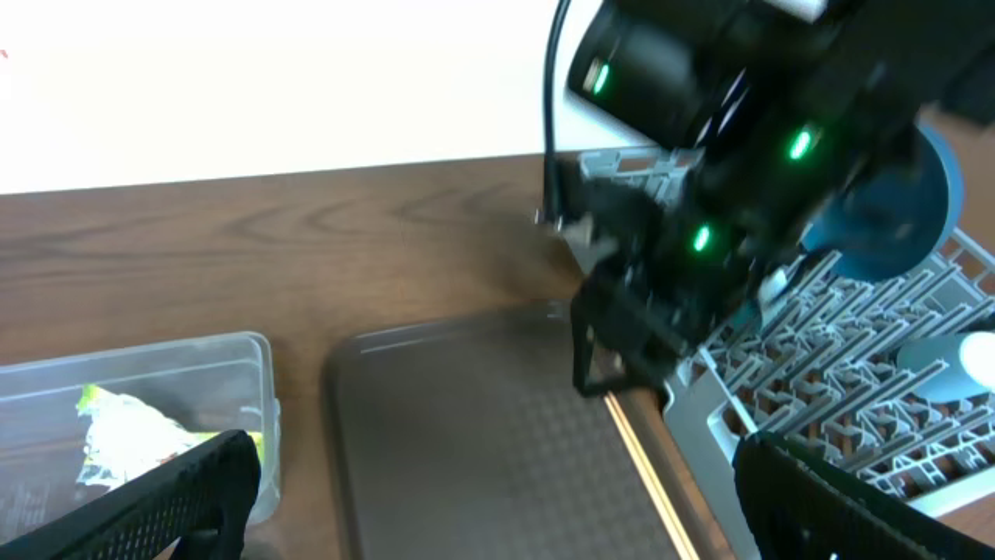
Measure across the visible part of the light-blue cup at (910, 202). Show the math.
Actual size: about 17.3 cm
Opposite edges: (833, 270), (956, 163)
Size in pixels = sqrt((956 - 833)^2 + (270 - 163)^2) = 163 px
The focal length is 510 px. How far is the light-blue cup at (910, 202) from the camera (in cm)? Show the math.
Depth = focal length * actual size / size in pixels = 510 * 17.3 / 163 = 54.1 cm
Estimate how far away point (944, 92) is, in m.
0.159
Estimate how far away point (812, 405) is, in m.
0.524
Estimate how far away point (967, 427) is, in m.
0.550
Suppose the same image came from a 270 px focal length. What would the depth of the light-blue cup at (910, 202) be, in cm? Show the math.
Depth = focal length * actual size / size in pixels = 270 * 17.3 / 163 = 28.7 cm
